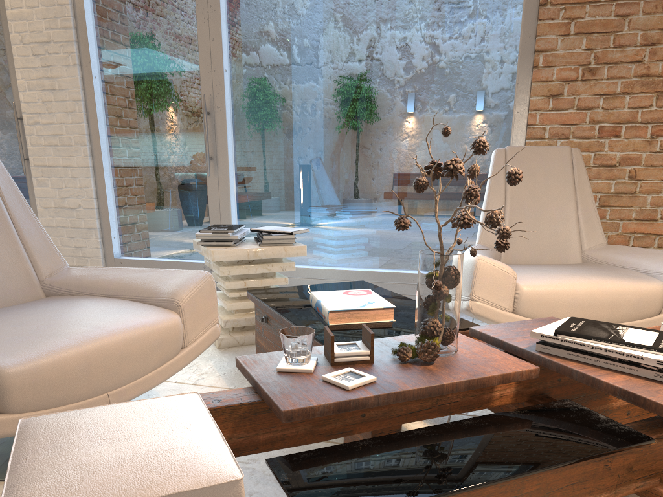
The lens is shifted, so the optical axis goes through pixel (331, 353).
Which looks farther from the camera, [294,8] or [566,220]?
[294,8]

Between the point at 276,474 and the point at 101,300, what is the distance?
1214mm

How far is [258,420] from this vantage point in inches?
52.7

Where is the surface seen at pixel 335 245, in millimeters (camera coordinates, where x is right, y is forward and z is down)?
(29, 3850, -738)

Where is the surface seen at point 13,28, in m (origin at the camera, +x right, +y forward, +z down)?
(-2.23, 3.95, -2.28)

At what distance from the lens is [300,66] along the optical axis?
3.57 m

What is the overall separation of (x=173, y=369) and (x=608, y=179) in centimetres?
267

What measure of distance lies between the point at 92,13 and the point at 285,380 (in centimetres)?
377

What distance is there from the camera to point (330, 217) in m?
3.80

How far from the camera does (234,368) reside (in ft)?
8.52

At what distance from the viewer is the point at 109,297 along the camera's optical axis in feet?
6.69

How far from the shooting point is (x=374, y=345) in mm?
1629

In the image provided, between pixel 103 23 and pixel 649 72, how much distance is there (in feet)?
11.3

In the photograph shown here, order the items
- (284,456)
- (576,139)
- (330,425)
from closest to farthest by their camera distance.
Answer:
(284,456) < (330,425) < (576,139)

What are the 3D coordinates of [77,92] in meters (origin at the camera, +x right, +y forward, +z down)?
(-1.78, 3.95, -1.83)

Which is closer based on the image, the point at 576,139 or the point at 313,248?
the point at 576,139

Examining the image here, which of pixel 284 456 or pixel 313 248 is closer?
pixel 284 456

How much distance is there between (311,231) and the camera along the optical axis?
12.7ft

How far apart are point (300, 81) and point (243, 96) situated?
0.41 m

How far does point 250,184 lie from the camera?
3.90 m

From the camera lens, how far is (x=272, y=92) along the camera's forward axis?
3.67m

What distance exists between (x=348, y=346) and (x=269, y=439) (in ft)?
1.11

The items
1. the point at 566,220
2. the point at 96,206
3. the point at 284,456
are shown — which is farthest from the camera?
the point at 96,206
